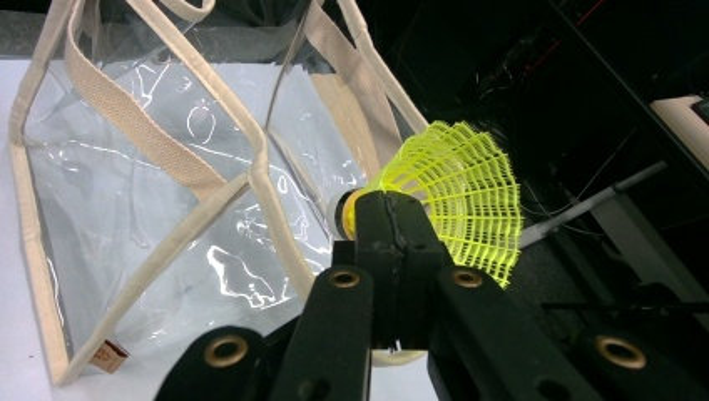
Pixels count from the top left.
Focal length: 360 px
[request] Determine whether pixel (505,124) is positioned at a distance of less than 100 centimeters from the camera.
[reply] no
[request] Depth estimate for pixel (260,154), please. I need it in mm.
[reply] 176 millimeters
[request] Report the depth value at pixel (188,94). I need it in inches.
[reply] 15 inches
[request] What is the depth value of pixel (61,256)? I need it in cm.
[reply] 27 centimeters
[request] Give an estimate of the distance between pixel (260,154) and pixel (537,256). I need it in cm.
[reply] 161 centimeters
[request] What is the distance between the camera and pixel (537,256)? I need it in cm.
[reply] 153 centimeters
